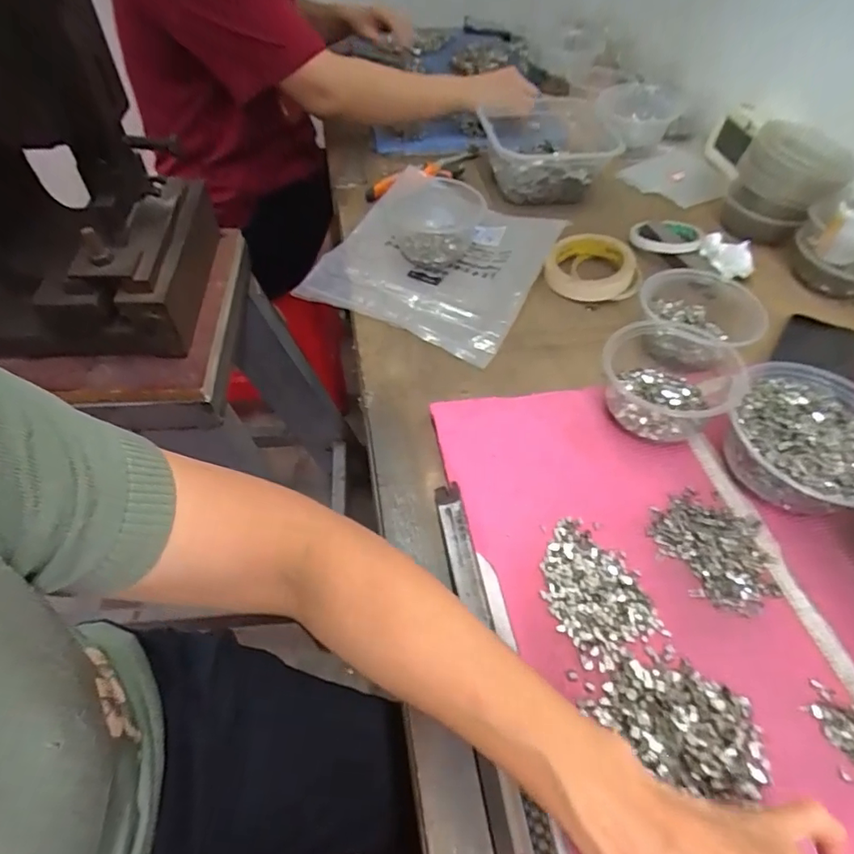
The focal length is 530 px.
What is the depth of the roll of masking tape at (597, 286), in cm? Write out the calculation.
Edges: (543, 268), (638, 268)
Physical size ≈ 11.3 cm
Apparent size = 638 − 543 = 95 px
Depth = focal length × physical size ÷ apparent size = 530 × 11.3 ÷ 95 = 63.0 cm
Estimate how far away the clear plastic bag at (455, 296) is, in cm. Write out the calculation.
Edges: (323, 254), (512, 327)
Physical size ≈ 24.0 cm
Apparent size = √((512 − 323)² + (327 − 254)²) = 203 px
Depth = focal length × physical size ÷ apparent size = 530 × 24.0 ÷ 203 = 62.7 cm
